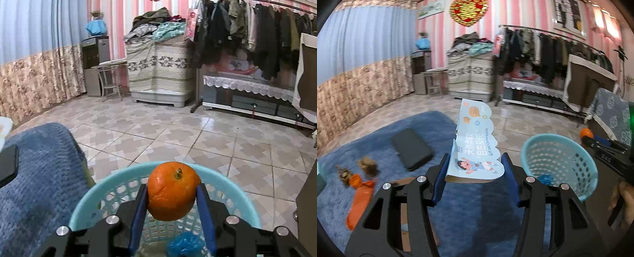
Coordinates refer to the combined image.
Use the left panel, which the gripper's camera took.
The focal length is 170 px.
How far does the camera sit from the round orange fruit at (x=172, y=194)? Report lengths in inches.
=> 4.0 in
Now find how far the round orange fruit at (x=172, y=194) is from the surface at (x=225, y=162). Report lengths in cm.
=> 105.1 cm
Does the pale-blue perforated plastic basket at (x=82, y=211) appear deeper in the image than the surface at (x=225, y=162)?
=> no
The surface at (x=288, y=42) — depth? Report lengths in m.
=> 1.064 m
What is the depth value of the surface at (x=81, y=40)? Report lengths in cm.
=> 250.3 cm
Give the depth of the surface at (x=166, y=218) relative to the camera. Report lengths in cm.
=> 10.4 cm
